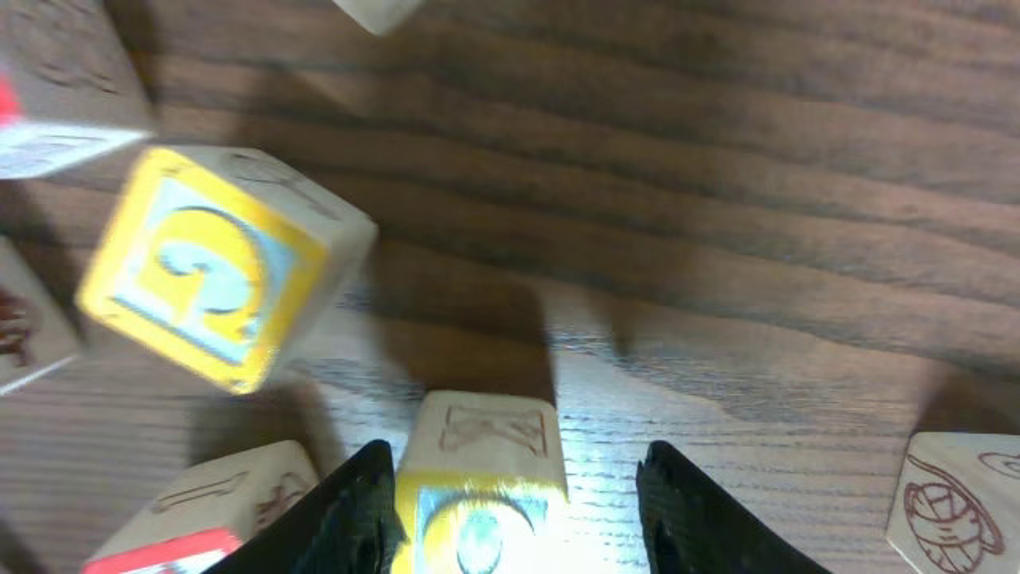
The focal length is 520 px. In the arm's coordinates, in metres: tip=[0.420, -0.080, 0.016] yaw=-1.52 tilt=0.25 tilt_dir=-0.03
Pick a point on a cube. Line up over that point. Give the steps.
Cube: at (480, 475)
Where the gripper would land: (508, 471)
Gap right in the image ≈ -0.005 m
Gap up in the image ≈ 0.003 m
Image right, in the arm's axes = (cos(yaw), sin(yaw)) = (cos(-1.52), sin(-1.52)) = (0.051, -0.999)
Image up, in the arm's axes = (-sin(yaw), cos(yaw)) = (0.999, 0.051)
Move = gap right × image right + gap up × image up = -0.005 × (0.051, -0.999) + 0.003 × (0.999, 0.051) = (0.003, 0.005) m
New position = tip + move = (0.420, -0.080) + (0.003, 0.005) = (0.423, -0.075) m
Distance to move = √(0.003² + 0.005²) = 0.006 m
Lined up before moving (within 0.02 m)? 0.006 < 0.02, so yes
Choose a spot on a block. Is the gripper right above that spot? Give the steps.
Block: at (231, 254)
Where the gripper would land: (508, 471)
Gap right in the image ≈ -0.042 m
Gap up in the image ≈ 0.041 m
Image right, in the arm's axes = (cos(yaw), sin(yaw)) = (cos(-1.52), sin(-1.52)) = (0.051, -0.999)
Image up, in the arm's axes = (-sin(yaw), cos(yaw)) = (0.999, 0.051)
Move = gap right × image right + gap up × image up = -0.042 × (0.051, -0.999) + 0.041 × (0.999, 0.051) = (0.039, 0.044) m
New position = tip + move = (0.420, -0.080) + (0.039, 0.044) = (0.459, -0.036) m
Distance to move = √(0.039² + 0.044²) = 0.059 m
Lined up (within 0.02 m)? 0.059 ≥ 0.02, so no
